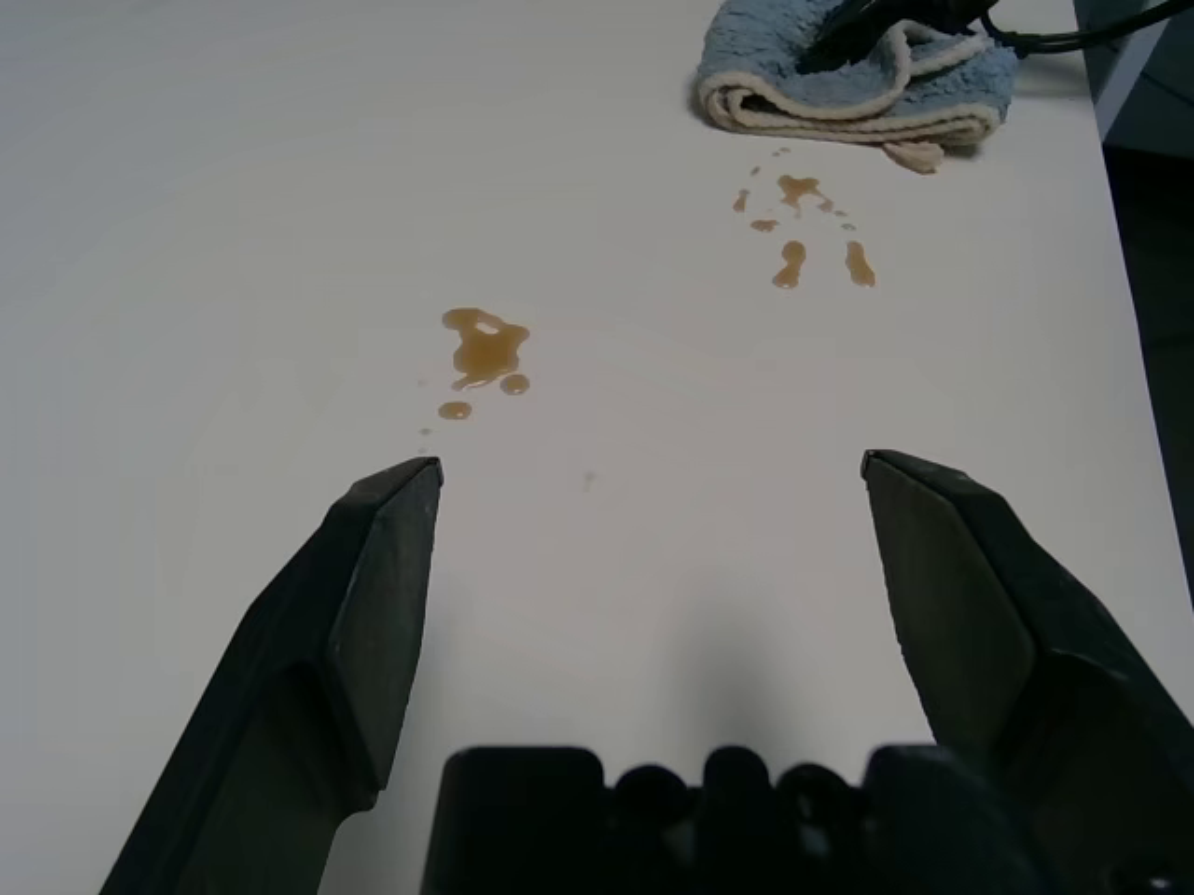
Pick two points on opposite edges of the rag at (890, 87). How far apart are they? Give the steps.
Actual span ≈ 15.7 cm
Edge pixels: (706, 49), (1006, 111)
Span in pixels = sqrt((1006 - 706)^2 + (111 - 49)^2) = 306 px
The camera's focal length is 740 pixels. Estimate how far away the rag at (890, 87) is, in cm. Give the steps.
Depth = focal length * actual span / span in pixels = 740 * 15.7 / 306 = 38.0 cm
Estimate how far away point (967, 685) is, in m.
0.091
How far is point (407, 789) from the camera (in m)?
0.160
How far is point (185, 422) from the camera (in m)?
0.228
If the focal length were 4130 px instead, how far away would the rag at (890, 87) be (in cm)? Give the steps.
Depth = focal length * actual span / span in pixels = 4130 * 15.7 / 306 = 211.9 cm
